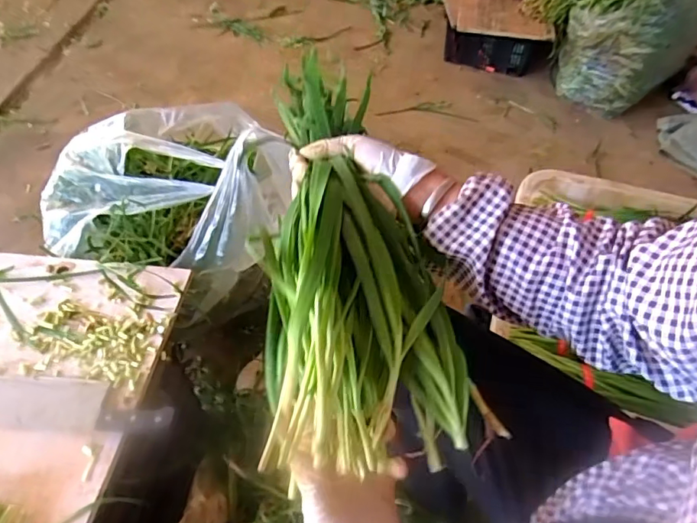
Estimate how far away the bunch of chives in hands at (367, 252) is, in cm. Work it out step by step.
Edges: (367, 83), (362, 476)
Physical size ≈ 34.3 cm
Size in pixels = √((367 - 362)² + (476 - 83)²) = 393 px
Focal length ≈ 500 px
Depth = focal length · physical size / size in pixels = 500 · 34.3 / 393 = 43.6 cm
